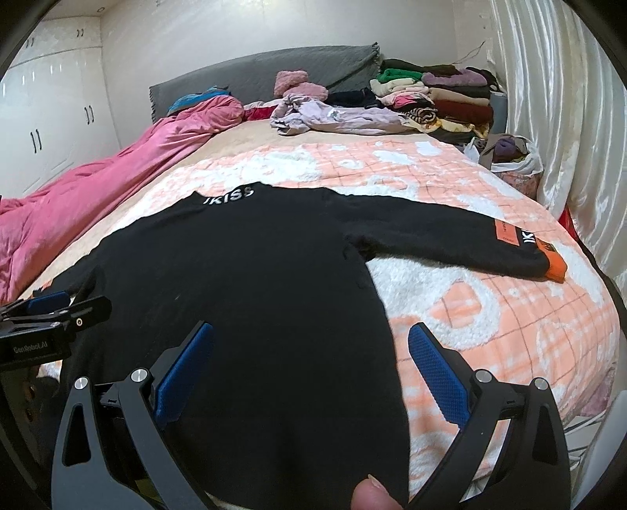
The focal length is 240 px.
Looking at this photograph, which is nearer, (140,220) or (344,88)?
(140,220)

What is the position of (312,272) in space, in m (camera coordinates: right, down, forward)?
(0.000, 0.014, 0.249)

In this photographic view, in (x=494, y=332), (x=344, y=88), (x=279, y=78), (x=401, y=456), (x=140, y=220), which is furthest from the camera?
(x=344, y=88)

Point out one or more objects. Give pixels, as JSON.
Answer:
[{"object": "white curtain", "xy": [556, 117]}]

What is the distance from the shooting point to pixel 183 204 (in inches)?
15.77

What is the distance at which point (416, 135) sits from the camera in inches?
31.29

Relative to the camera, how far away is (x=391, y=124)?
30.76 inches

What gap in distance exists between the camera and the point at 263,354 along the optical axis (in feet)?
0.602

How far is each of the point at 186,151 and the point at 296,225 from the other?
0.940m

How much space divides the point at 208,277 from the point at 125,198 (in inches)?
26.43

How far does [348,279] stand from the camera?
0.775 ft

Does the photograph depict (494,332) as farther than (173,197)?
No

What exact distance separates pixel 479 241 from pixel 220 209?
0.396 m

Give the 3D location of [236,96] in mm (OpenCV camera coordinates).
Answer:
(-650, -1402, 1667)

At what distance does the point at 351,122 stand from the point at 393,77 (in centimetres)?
105.6

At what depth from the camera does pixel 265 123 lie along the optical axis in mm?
1305

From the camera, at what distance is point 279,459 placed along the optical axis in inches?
4.80

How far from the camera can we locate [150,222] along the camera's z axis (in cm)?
37.2
